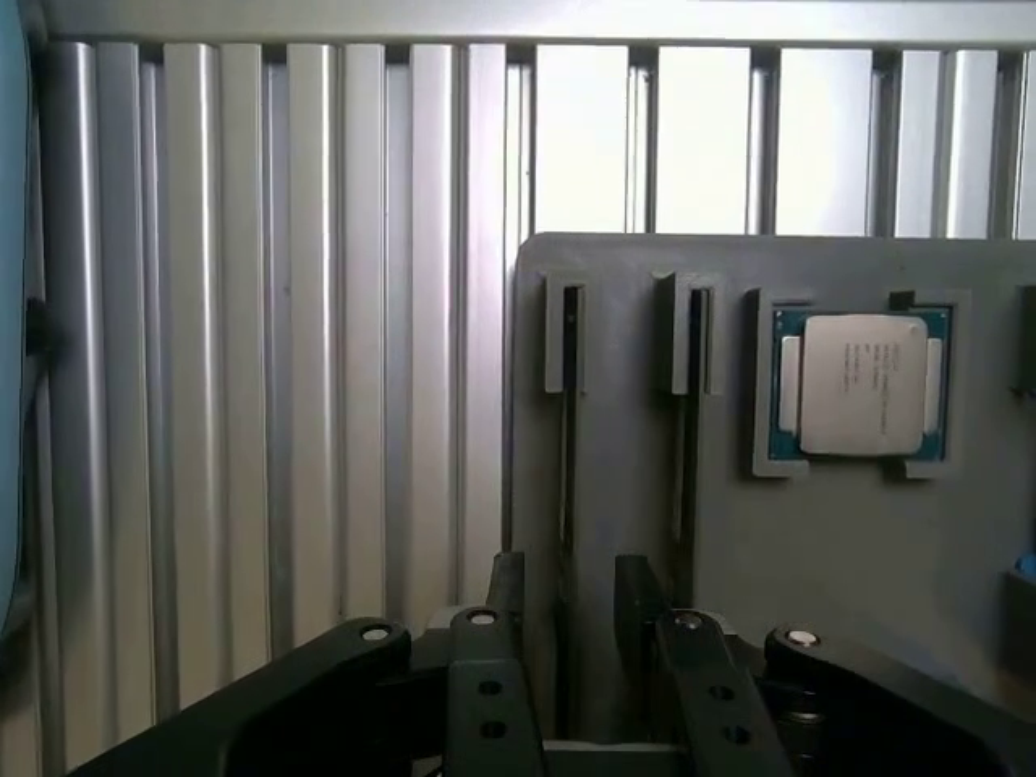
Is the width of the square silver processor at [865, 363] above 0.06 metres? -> No
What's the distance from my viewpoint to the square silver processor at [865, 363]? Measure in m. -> 0.189 metres
